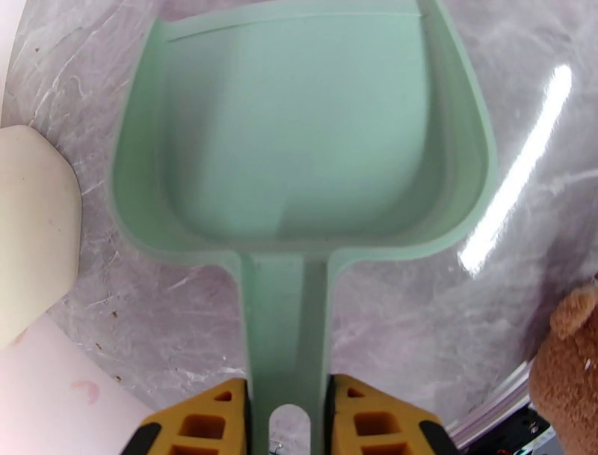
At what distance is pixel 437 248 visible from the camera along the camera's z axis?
0.076 metres

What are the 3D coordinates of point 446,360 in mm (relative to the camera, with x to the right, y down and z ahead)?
(119, 96, 203)

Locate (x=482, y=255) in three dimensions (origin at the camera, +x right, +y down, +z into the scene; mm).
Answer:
(120, 13, 169)

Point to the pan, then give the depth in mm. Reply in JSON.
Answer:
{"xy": [299, 135], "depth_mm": 118}

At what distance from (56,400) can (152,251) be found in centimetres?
52.8

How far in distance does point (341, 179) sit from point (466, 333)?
16.0 cm

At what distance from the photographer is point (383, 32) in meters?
0.113

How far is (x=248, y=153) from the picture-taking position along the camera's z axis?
0.397ft

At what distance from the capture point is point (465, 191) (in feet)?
0.298

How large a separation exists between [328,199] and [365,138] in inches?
1.09

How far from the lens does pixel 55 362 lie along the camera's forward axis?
402mm

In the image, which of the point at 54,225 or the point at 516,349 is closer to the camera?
the point at 516,349

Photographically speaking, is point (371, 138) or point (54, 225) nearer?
point (371, 138)

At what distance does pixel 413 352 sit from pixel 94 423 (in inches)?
19.77

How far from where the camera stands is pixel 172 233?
0.394 feet

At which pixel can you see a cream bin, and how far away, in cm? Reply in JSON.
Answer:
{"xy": [30, 224], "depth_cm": 19.5}

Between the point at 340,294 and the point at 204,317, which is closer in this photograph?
the point at 340,294

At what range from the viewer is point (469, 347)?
0.194 m

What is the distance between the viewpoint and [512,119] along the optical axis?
0.133 metres
